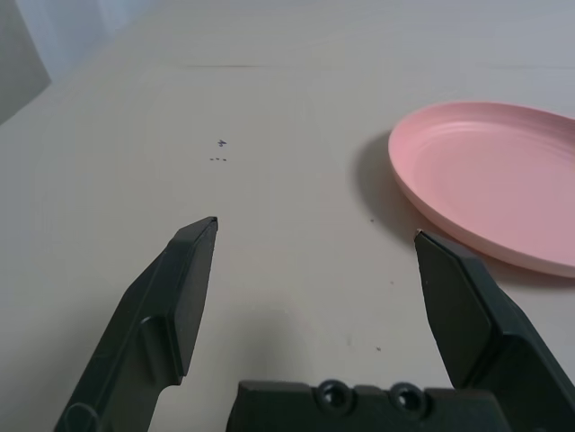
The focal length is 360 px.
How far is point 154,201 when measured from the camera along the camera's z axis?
26.5cm

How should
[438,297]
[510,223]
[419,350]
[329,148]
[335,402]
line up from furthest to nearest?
[329,148]
[510,223]
[419,350]
[438,297]
[335,402]

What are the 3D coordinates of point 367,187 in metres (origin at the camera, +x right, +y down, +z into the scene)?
(0.061, -0.023, 0.269)

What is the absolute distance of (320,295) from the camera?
8.06 inches

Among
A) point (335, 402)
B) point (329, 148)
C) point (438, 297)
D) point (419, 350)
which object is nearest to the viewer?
point (335, 402)

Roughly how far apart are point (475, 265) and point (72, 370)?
0.189m

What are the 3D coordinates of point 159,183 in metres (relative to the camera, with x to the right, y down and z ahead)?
(-0.101, -0.027, 0.279)

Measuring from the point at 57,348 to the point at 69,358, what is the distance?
1.1 cm

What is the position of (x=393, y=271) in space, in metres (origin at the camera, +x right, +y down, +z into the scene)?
(0.064, 0.032, 0.215)

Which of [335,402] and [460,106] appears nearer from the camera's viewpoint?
[335,402]

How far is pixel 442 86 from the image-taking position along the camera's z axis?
377mm

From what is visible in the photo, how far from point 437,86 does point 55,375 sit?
1.331ft

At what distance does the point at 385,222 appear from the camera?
243 mm

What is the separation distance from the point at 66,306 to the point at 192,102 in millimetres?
242

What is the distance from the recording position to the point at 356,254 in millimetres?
225

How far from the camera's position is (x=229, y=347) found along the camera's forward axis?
18.4 centimetres

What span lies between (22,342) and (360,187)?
231 mm

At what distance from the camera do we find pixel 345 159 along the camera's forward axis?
0.966 feet

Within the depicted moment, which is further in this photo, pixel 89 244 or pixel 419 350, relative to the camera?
pixel 89 244

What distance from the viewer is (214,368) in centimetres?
17.7

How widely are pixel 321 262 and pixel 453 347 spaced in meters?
0.128

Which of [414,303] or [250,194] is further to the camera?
[250,194]

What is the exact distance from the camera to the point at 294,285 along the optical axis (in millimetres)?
210
